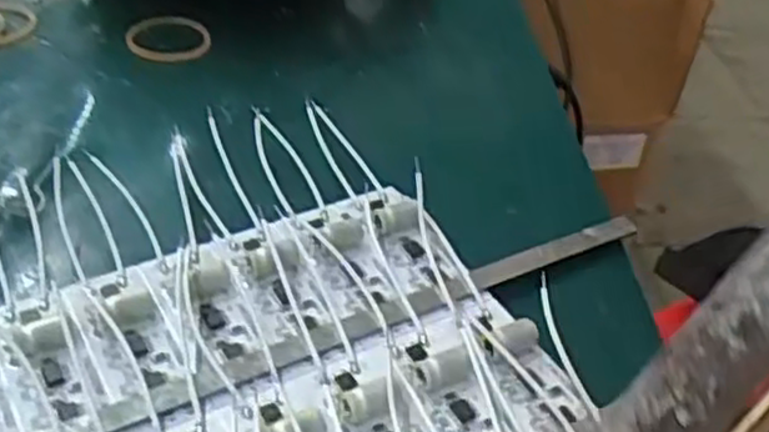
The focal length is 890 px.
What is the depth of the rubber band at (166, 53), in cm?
31.5
